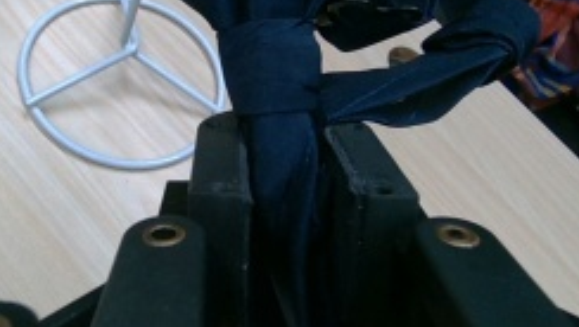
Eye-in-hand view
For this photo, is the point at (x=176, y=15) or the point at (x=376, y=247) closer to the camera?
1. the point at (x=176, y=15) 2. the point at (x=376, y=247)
2. the point at (x=376, y=247)
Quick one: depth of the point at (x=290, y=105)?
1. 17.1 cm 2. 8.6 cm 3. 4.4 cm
2. 8.6 cm
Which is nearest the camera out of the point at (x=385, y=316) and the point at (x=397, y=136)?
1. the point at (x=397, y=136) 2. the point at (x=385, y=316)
2. the point at (x=385, y=316)
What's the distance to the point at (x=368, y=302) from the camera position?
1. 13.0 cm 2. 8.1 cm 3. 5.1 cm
2. 8.1 cm
